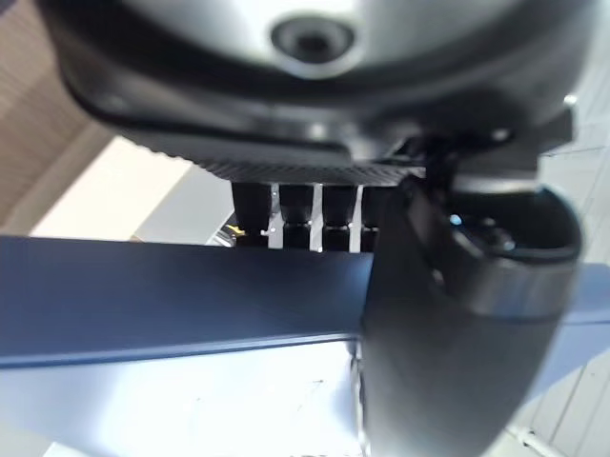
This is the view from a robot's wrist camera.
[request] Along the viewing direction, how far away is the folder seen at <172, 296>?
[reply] 0.084 m
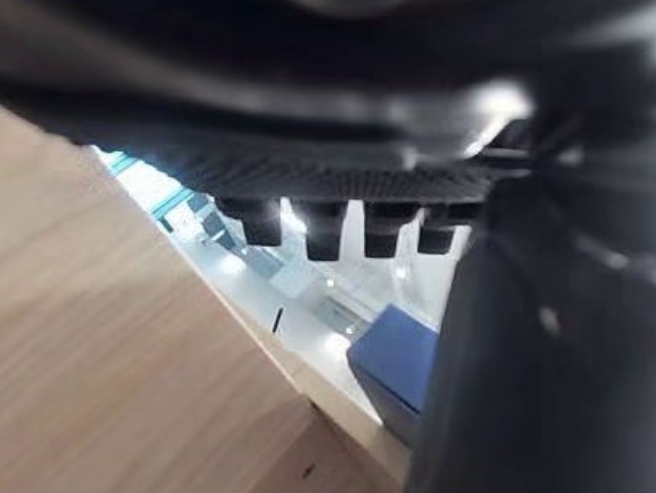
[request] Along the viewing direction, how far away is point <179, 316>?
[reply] 0.221 m
